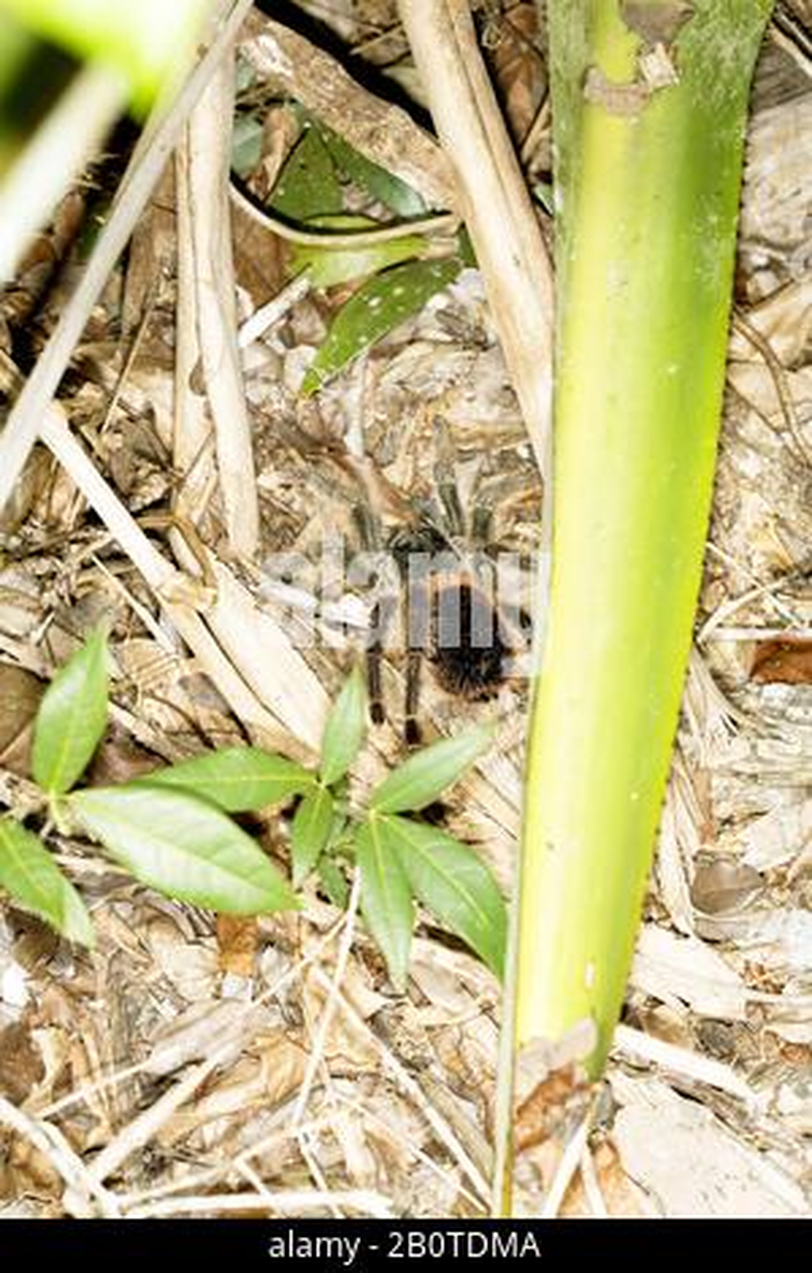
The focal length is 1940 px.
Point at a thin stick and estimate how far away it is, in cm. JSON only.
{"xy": [220, 304], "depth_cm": 86.4}
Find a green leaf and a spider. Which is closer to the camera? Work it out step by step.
Green leaf: at (182, 849), depth ≈ 69.0 cm
Spider: at (437, 602), depth ≈ 89.8 cm
Compare the depths: 69.0 < 89.8
Answer: green leaf
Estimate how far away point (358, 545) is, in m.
0.93
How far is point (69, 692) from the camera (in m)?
0.69
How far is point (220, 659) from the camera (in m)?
0.84
